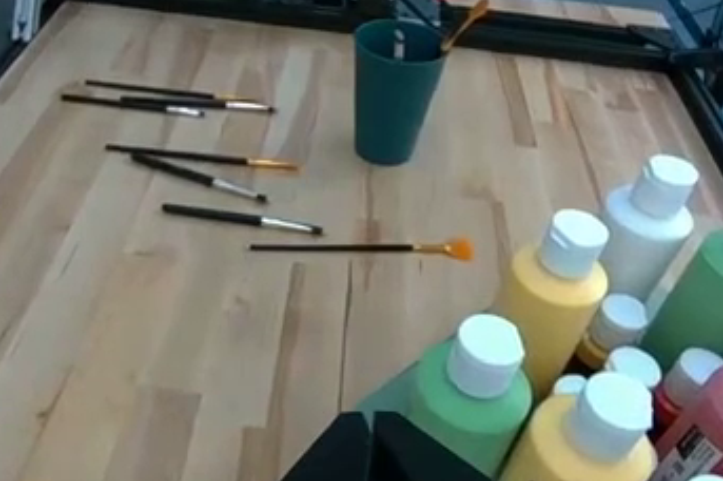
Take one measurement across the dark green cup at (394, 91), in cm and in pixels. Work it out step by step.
Actual size: about 6.6 cm
Opposite edges: (355, 91), (433, 91)
Size in the image = 433 - 355 = 78 px
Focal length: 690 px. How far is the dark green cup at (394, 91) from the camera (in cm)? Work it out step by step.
Depth = focal length * actual size / size in the image = 690 * 6.6 / 78 = 58.4 cm
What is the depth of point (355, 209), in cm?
58.0
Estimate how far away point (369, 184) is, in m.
0.60
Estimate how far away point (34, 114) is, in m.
0.64
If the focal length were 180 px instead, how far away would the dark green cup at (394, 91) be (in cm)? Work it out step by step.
Depth = focal length * actual size / size in the image = 180 * 6.6 / 78 = 15.2 cm
